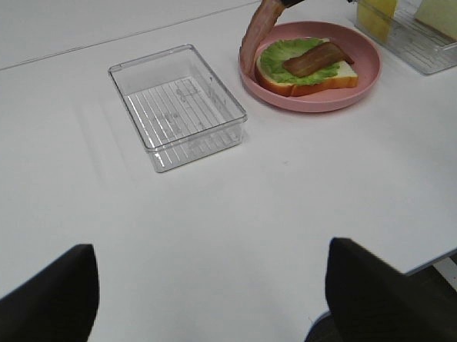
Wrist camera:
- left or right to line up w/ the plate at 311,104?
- right
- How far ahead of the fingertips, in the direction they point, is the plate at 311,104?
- about 40.8 centimetres
